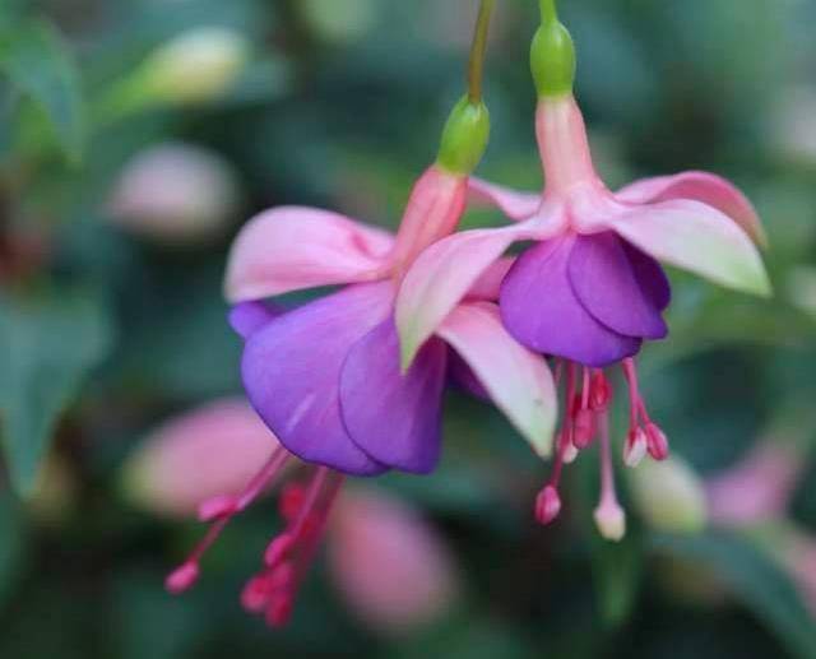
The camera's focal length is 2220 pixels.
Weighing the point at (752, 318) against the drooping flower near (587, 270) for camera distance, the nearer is the drooping flower near (587, 270).
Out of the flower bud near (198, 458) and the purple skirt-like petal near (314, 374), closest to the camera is the purple skirt-like petal.
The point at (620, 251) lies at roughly 8.4 in from the camera.
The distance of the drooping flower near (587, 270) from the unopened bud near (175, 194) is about 4.9 in.
